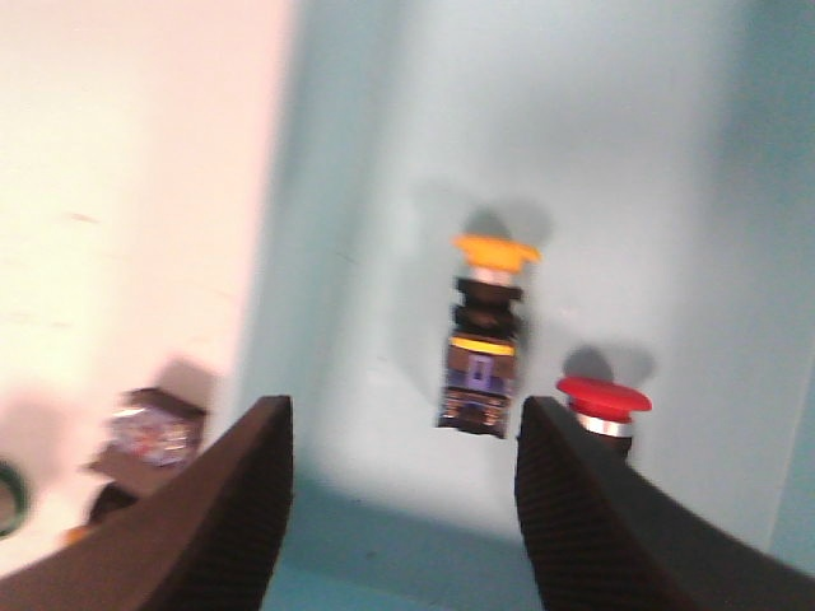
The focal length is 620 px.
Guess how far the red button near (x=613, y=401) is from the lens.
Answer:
~241 mm
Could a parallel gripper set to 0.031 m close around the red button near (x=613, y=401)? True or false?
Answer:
True
